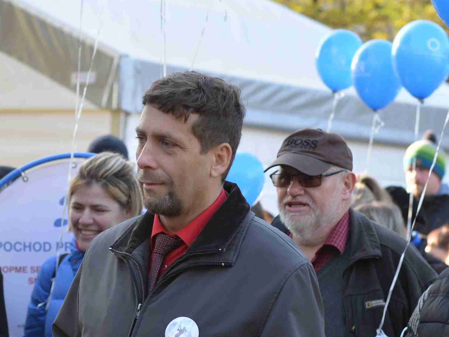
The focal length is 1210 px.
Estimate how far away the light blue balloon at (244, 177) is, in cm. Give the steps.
Endpoints: (237, 152), (253, 205)
Real size ≈ 29.7 cm
Size in the image = √((253 - 237)² + (205 - 152)²) = 55 px
Distance = focal length · real size / size in the image = 1210 · 29.7 / 55 = 653.4 cm
